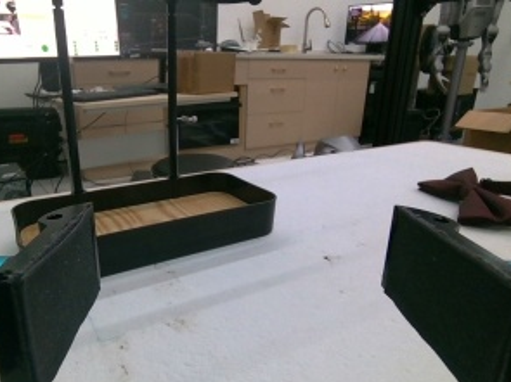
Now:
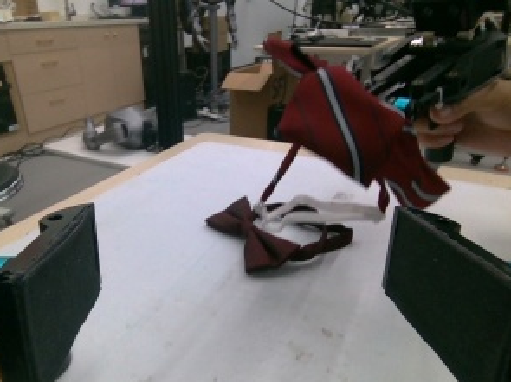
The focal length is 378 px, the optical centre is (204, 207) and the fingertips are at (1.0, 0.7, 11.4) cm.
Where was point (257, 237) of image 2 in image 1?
[479, 196]
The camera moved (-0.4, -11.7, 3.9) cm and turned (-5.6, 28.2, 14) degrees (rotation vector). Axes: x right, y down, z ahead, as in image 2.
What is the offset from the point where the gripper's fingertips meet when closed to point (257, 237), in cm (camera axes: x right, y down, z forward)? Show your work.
Match in image 1: (479, 196)
Lens distortion: small
Corrected for the turn = (479, 196) rotated by (5.6, -28.2, -14) degrees = (247, 129)
Shift in y = 129 - 237 = -108 px
Pixels from centre = 129 - 207 = -78 px
Depth = (focal length * move down - pixels from centre * move ahead) / shift = (378 * (-11.7) - (-78) * 3.9) / (-108) = (-4422.6 - (-304.2)) / (-108) = -4118.4 / (-108) = 38.1 cm
Right of the camera = (x - centre x) * depth / focal length = (257 - 204) * 38.1 / 378 = 5.3 cm
Down from the camera = (y - centre y) * depth / focal length = (237 - 207) * 38.1 / 378 = 3.0 cm
Offset = (right, down, depth) - fingertips = (5.3, 3.0, 38.1) - (1.0, 0.7, 11.4) = (4.3, 2.3, 26.7) cm
Is that point where the fingertips would close? no
